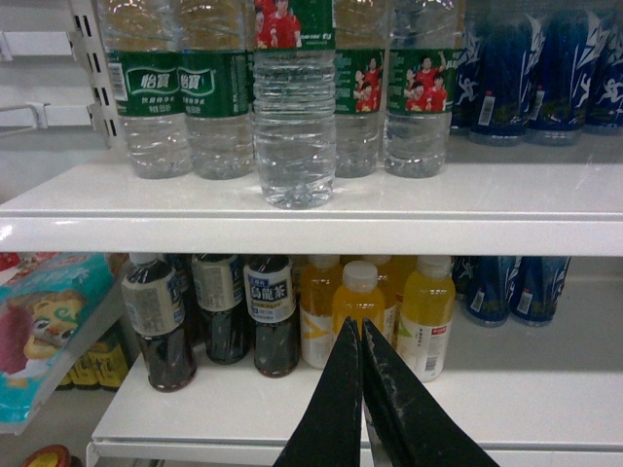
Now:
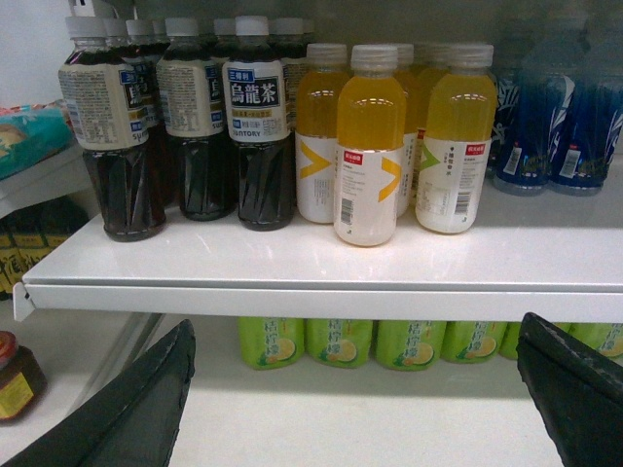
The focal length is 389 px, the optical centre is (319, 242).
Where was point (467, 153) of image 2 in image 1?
[433, 333]
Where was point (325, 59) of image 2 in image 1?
[322, 261]
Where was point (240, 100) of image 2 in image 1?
[258, 297]
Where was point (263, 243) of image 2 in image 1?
[274, 392]
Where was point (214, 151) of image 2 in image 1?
[235, 315]
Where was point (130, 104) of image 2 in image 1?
[174, 300]
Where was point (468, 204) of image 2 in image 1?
[435, 364]
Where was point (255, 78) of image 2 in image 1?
[269, 284]
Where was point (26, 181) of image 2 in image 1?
[84, 335]
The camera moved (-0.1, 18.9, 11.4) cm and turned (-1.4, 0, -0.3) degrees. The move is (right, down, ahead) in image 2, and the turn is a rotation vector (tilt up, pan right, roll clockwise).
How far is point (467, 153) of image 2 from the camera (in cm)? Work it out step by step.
Same point in image 1: (433, 333)
Lens distortion: small
With the camera's turn undone = (433, 333) rotated by (1.4, 0, 0.3) degrees = (432, 324)
Parallax in y = 324 - 153 = 171 px
Pixels from centre = 324 - 242 = 82 px
Depth = (focal length * move down - pixels from centre * move ahead) / parallax = (389 * 18.9 - 82 * 11.4) / 171 = (7352.1 - 934.8) / 171 = 6417.3 / 171 = 37.5 cm
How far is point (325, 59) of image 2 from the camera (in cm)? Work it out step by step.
Same point in image 1: (322, 261)
Lens distortion: small
With the camera's turn undone = (322, 261) rotated by (1.4, 0, 0.3) degrees = (322, 251)
Parallax in y = 251 - 59 = 192 px
Pixels from centre = 251 - 242 = 9 px
Depth = (focal length * move down - pixels from centre * move ahead) / parallax = (389 * 18.9 - 9 * 11.4) / 192 = (7352.1 - 102.6) / 192 = 7249.5 / 192 = 37.8 cm
